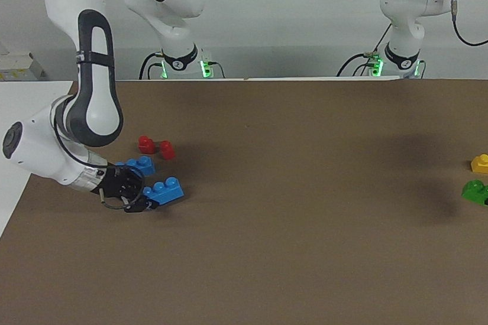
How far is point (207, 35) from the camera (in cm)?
183.0
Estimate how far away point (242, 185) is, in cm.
100.8
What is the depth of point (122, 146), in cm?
106.7
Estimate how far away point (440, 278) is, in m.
0.865
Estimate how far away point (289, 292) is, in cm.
84.1
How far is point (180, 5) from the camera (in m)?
1.082
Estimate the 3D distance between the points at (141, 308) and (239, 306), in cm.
22.1
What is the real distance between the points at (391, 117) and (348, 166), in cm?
24.4
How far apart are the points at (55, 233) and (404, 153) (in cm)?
96.5
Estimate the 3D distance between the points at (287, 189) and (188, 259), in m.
0.309
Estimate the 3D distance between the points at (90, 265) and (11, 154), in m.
0.343
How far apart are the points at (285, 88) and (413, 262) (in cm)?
66.9
